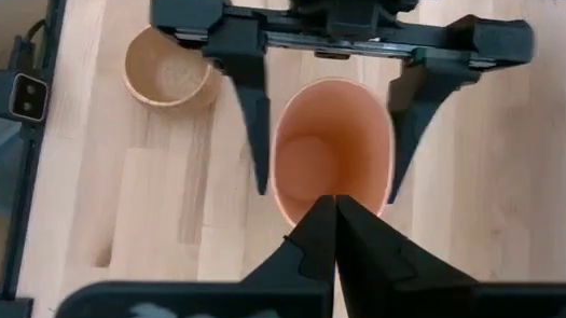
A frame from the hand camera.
Tell me by how much pixel (420,185) is farther from the camera than pixel (367,125). (Unit: cm) Answer in a sentence.

Pixel (420,185) is farther by 21.2 cm.

Which has more distance from the camera: pixel (325,22) or pixel (208,248)? Tell me briefly.

Probably pixel (208,248).

whats closer to the camera pixel (256,155) or pixel (138,188)
Answer in a sentence.

Pixel (256,155) is the nearer one.

Pixel (37,244) is how far from the camera in cm? Tell me briefly.

About 38.5 cm from the camera.

Measure pixel (420,185) to pixel (37,244), straight line. (Unit: cm) Tell me briefly.

Estimated: 42.8 cm.

What is the Euclidean distance between pixel (138,188) and pixel (367,125) in cm? Answer in a sentence.

That's roughly 29.5 cm.

